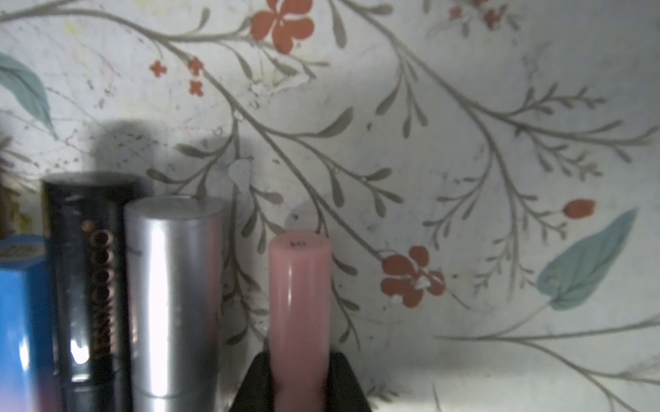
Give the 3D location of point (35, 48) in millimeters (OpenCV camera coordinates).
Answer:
(-78, -39, 71)

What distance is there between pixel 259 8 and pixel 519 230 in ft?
0.301

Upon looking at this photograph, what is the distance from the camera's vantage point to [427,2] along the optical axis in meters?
0.077

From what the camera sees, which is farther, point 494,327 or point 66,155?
point 494,327

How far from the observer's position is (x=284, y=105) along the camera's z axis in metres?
0.079

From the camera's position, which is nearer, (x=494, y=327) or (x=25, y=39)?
(x=25, y=39)

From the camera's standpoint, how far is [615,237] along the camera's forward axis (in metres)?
0.094

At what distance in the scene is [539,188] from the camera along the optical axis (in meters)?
0.090

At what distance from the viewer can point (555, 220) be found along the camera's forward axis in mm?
92

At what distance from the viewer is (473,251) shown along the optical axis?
0.092m

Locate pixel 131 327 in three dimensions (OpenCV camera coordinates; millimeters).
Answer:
(-49, 28, 69)

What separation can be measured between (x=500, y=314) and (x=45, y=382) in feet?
0.426

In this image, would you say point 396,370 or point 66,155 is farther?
point 396,370

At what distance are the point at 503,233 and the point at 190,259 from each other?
8.6 centimetres

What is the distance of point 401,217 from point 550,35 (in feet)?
0.186

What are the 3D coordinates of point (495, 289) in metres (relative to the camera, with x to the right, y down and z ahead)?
(0.049, 0.023, 0.096)

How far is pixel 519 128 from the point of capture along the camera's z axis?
3.37 inches

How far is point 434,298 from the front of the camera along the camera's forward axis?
95 mm

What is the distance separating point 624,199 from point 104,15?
0.149m

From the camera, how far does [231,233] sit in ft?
0.282

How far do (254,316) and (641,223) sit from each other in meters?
0.116
